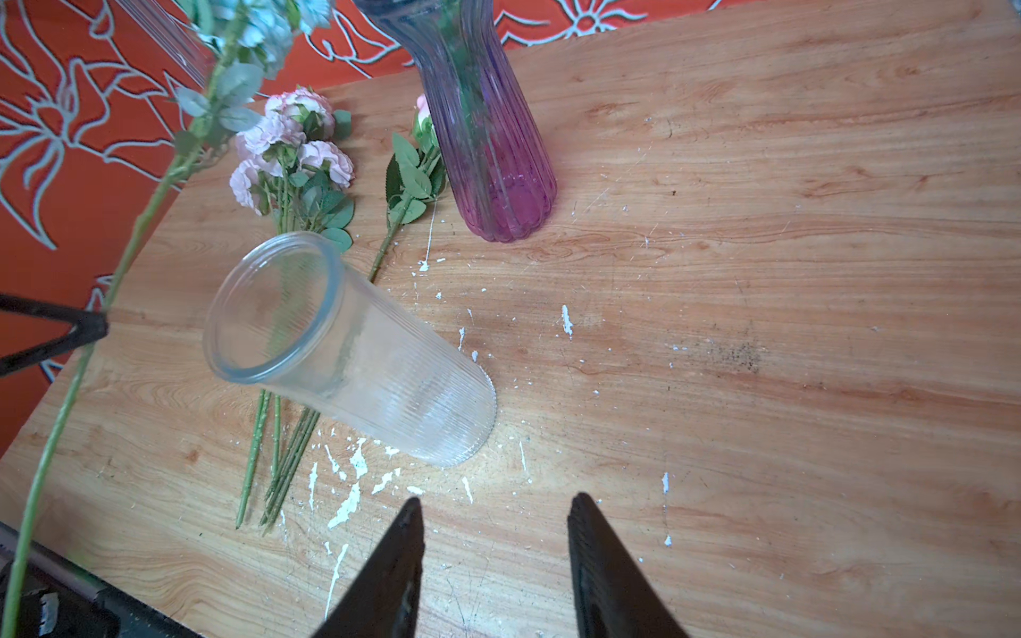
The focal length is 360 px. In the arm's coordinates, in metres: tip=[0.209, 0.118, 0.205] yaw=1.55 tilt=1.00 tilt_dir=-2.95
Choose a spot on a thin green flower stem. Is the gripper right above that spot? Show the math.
Thin green flower stem: pixel (260, 421)
Going straight down, the gripper lands at: (578, 513)
Offset right in the picture ~ -0.320 m
Offset up in the picture ~ 0.081 m
Picture right, in the arm's axes = (cos(yaw), sin(yaw)) = (cos(1.55), sin(1.55)) = (0.021, 1.000)
Picture up, in the arm's axes = (-sin(yaw), cos(yaw)) = (-1.000, 0.021)
Move = offset right * picture right + offset up * picture up = -0.320 * (0.021, 1.000) + 0.081 * (-1.000, 0.021) = (-0.088, -0.318) m
Target = tip + move = (0.209, 0.118) + (-0.088, -0.318) = (0.121, -0.200) m
Distance to move = sqrt((-0.088)**2 + (-0.318)**2) = 0.330 m
Lined up (within 0.02 m)? 0.330 >= 0.02, so no
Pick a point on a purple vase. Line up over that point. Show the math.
Purple vase: pixel (491, 144)
Going straight down, the gripper lands at: (578, 513)
Offset right in the picture ~ -0.030 m
Offset up in the picture ~ 0.249 m
Picture right, in the arm's axes = (cos(yaw), sin(yaw)) = (cos(1.55), sin(1.55)) = (0.021, 1.000)
Picture up, in the arm's axes = (-sin(yaw), cos(yaw)) = (-1.000, 0.021)
Move = offset right * picture right + offset up * picture up = -0.030 * (0.021, 1.000) + 0.249 * (-1.000, 0.021) = (-0.250, -0.025) m
Target = tip + move = (0.209, 0.118) + (-0.250, -0.025) = (-0.041, 0.093) m
Distance to move = sqrt((-0.250)**2 + (-0.025)**2) = 0.251 m
Already lined up (within 0.02 m)? 0.251 >= 0.02, so no
